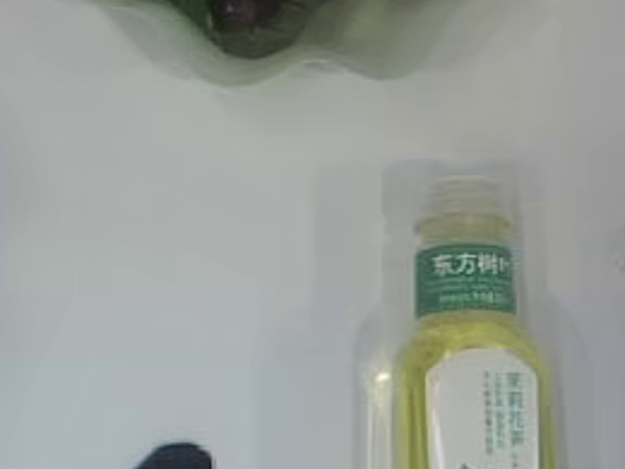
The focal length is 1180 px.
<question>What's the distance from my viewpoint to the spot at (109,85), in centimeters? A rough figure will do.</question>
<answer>53 cm.</answer>
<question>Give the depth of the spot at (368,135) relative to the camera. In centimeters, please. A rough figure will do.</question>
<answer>53 cm.</answer>
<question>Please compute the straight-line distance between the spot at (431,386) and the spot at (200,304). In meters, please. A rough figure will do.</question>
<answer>0.11 m.</answer>
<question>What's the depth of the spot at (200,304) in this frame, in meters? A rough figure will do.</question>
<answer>0.51 m.</answer>
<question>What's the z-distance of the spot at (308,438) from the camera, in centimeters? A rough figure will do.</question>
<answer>49 cm.</answer>
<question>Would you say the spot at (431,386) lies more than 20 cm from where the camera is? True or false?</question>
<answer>True.</answer>
